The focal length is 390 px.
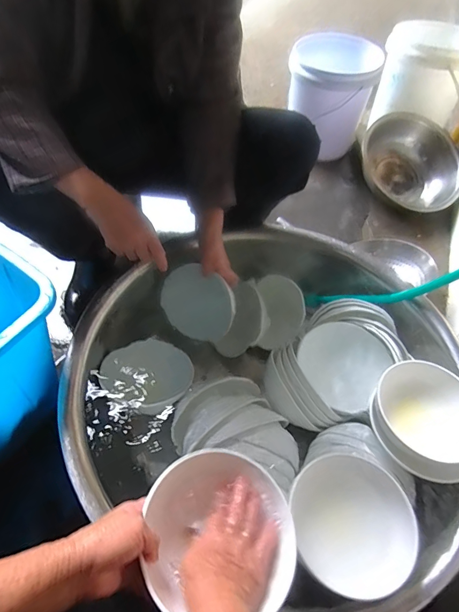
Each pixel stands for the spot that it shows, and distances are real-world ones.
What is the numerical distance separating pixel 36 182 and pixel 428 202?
44.54 inches

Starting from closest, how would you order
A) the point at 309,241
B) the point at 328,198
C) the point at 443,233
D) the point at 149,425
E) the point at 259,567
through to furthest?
the point at 259,567 < the point at 149,425 < the point at 309,241 < the point at 443,233 < the point at 328,198

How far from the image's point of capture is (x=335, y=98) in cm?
118.6

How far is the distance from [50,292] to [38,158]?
0.651ft

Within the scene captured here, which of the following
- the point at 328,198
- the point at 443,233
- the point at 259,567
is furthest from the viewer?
the point at 328,198

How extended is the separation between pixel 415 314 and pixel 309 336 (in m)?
0.224

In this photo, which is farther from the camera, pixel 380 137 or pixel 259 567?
pixel 380 137

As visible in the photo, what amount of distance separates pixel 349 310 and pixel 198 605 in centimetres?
59.7

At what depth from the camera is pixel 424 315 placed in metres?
0.782

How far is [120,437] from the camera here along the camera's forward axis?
2.034 ft

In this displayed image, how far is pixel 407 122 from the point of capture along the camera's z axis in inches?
46.88

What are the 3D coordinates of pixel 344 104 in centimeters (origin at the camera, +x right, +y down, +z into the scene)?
(35.6, -62.8, 120.4)

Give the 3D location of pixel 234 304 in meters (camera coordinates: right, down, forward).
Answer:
(0.010, -0.003, 0.777)

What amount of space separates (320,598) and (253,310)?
1.526 ft

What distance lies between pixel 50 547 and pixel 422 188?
1.317 meters

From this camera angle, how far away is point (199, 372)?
829 mm

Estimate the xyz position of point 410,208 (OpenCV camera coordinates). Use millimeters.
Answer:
(585, -316, 1253)

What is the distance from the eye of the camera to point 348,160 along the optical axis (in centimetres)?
134.9

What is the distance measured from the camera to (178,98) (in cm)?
70.2

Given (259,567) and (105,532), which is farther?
(259,567)

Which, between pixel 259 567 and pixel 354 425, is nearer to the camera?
pixel 259 567

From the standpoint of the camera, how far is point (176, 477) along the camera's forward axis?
1.554 feet

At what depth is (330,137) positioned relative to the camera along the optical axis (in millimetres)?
1283
